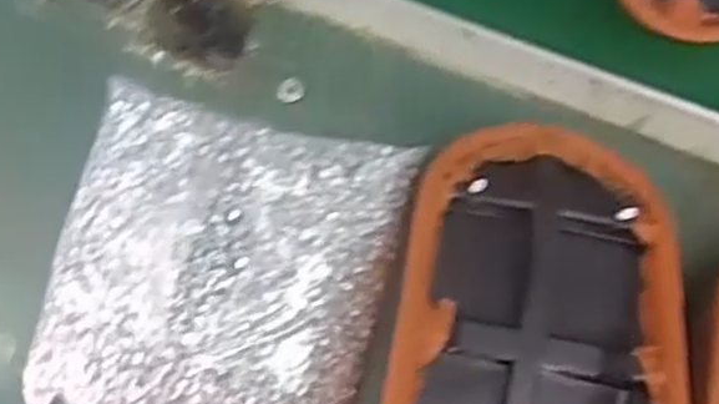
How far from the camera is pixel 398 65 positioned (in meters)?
0.705

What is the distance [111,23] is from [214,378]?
30.6 cm

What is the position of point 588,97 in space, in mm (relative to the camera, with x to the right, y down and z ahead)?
(174, -79, 731)

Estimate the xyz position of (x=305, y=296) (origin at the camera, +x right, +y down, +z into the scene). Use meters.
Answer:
(-0.038, 0.066, 0.613)

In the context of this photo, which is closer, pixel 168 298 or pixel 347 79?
pixel 168 298

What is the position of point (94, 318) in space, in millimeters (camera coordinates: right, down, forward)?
(-189, 82, 598)

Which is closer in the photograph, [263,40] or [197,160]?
[197,160]

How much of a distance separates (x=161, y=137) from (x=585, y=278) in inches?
12.49

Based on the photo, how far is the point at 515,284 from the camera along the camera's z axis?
0.610m

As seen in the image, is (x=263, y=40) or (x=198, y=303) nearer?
(x=198, y=303)

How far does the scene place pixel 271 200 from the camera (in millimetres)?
633

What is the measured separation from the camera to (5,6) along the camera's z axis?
707 mm

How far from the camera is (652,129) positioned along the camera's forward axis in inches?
28.35

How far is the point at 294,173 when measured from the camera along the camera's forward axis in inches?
25.13

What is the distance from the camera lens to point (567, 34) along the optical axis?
1098mm

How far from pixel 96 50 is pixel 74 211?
0.463 ft

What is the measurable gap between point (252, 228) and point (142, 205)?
0.082 m

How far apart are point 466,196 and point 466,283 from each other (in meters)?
0.063

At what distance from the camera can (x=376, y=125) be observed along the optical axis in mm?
705

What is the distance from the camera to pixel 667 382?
571 mm

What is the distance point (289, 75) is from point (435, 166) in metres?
0.148
